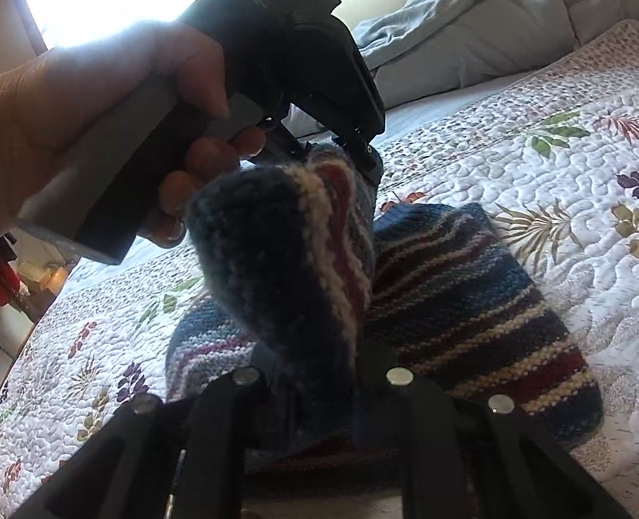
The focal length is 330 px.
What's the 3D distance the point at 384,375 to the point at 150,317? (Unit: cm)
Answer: 48.2 centimeters
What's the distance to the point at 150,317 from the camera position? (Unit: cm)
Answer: 46.7 centimeters
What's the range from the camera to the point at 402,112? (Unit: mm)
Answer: 624 millimeters
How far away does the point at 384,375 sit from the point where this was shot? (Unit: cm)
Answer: 8.1 centimeters
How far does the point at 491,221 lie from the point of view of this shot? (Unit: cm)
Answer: 28.2 centimeters
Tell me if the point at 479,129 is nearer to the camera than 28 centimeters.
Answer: No
